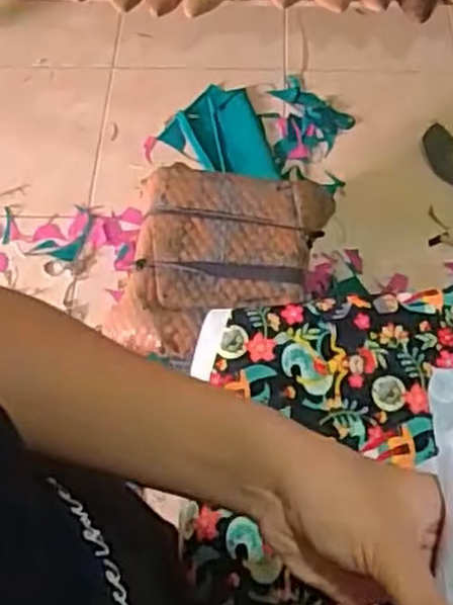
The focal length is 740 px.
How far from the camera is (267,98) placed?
1.65m

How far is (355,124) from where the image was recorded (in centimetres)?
159.7

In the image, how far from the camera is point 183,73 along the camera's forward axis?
166.9 cm

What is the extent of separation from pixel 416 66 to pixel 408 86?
0.236 ft

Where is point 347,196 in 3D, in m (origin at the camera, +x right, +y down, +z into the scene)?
(0.255, -0.223, 1.545)

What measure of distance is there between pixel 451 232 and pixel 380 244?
0.14 metres

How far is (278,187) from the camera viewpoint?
1222mm

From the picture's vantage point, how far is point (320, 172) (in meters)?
1.56

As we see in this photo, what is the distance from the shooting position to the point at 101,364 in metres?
0.38

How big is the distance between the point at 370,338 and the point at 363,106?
1.11 meters

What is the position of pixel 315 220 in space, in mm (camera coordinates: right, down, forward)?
(147, -137, 1213)

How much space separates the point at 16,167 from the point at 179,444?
137.3cm

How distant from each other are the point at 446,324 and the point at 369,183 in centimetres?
95.1

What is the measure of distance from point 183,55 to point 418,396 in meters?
1.33

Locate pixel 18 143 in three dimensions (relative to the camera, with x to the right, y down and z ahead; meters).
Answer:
(-0.463, -0.357, 1.648)

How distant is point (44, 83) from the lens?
1.69 metres

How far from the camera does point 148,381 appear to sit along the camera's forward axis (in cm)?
37.4

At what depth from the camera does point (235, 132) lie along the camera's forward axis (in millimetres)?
1608
